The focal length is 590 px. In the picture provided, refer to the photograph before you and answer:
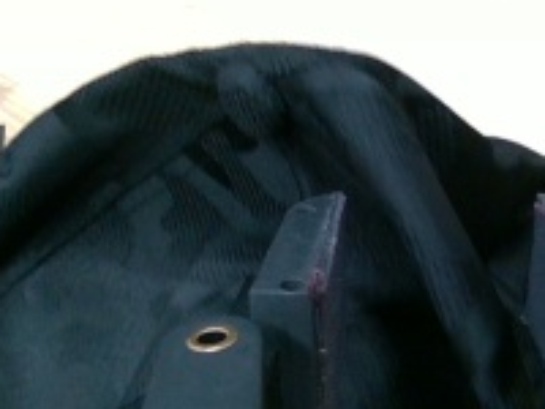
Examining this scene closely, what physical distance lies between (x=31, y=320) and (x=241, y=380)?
0.13 metres

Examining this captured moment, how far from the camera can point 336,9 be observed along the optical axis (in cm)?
31.5

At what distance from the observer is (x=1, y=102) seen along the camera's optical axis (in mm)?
361

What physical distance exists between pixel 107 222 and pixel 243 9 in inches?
8.16

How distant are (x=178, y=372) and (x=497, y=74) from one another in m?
0.22

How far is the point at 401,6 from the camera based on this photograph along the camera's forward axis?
29.8 centimetres

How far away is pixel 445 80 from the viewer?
255 millimetres

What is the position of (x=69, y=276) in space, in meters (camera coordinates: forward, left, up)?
(0.175, 0.054, -0.020)

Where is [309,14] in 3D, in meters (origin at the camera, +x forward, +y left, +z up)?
(0.320, -0.021, 0.101)

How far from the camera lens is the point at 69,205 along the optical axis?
0.17 meters

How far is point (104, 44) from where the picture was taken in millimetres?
366

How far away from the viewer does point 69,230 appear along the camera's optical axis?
17.6 centimetres

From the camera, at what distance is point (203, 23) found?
34.8cm

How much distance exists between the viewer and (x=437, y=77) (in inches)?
10.15

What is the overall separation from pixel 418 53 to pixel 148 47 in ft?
0.51

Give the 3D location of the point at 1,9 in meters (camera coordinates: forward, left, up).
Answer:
(0.436, 0.174, 0.128)
